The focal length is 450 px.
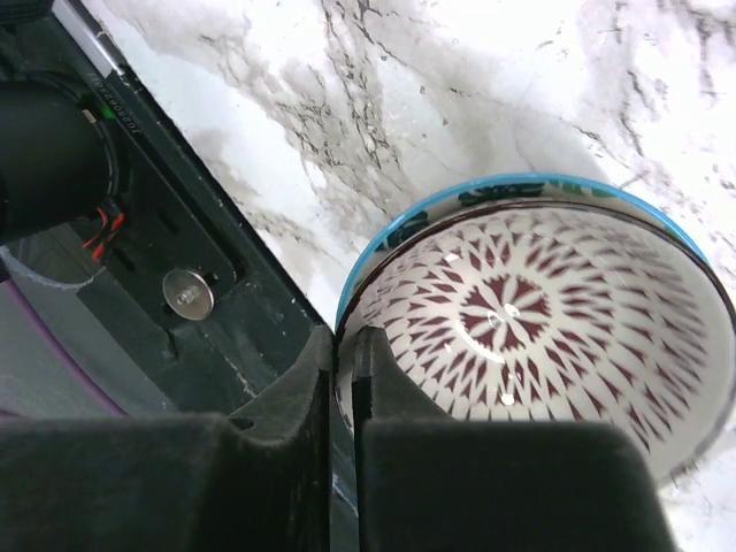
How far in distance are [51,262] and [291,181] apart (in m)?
0.17

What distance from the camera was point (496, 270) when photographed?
169 mm

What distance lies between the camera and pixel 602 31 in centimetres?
15.0

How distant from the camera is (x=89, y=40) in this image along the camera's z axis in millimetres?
196

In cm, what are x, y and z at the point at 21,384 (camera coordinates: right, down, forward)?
(-25.2, 7.7, 32.3)

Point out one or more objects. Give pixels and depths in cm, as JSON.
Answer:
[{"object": "lattice bowl", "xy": [541, 322], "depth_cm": 17.3}]

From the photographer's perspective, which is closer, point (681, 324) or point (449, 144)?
point (681, 324)

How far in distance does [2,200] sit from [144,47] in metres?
0.09

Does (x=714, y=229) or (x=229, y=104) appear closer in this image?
(x=714, y=229)

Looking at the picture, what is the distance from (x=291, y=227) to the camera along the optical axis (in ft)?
0.70

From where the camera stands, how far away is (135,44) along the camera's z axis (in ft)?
0.64

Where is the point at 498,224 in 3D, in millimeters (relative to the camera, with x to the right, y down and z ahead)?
(44, -18, 156)

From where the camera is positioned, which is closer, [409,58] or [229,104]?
[409,58]

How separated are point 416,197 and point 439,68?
50 mm

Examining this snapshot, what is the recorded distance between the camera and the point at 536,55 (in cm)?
15.8

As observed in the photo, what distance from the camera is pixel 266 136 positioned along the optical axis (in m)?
0.20

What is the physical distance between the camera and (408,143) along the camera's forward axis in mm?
182

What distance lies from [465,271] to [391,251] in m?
0.05
